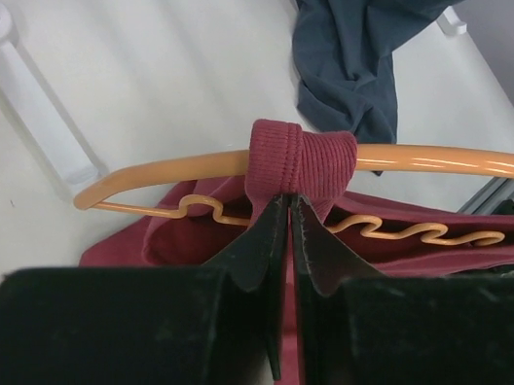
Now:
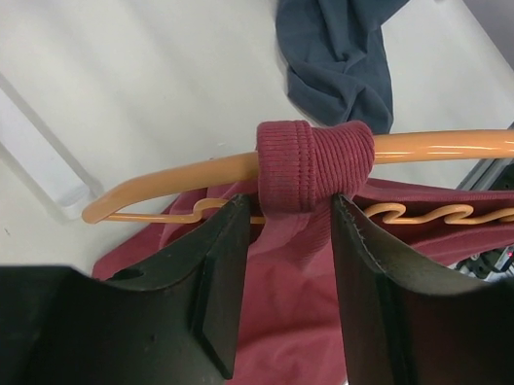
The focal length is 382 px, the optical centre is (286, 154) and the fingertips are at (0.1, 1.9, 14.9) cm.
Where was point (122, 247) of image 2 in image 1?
[111, 239]
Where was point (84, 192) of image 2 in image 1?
[92, 173]
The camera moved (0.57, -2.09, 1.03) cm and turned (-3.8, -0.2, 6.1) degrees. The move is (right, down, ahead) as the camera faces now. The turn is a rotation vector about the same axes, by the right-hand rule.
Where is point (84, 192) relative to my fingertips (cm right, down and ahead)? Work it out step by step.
Same point in image 1: (92, 173)
Lens distortion: small
With the camera's turn undone = (92, 173) rotated by (3.8, 0.2, -6.1) degrees = (96, 168)
Disparity in y = 168 − 192 = -24 px
Pixels from centre = 168 − 154 = 14 px
Depth = (focal length × move down − pixels from centre × move ahead) / disparity = (382 × (-2.09) − 14 × 1.03) / (-24) = (-798.38 − 14.42) / (-24) = -812.8 / (-24) = 33.9 cm
Right of the camera ≈ -18.2 cm
Down from the camera ≈ 3.5 cm
Offset = (right, down, depth) − fingertips = (-18.2, 3.5, 33.9) − (0.1, 1.9, 14.9) = (-18.3, 1.6, 19.0) cm
Between the fingers? no
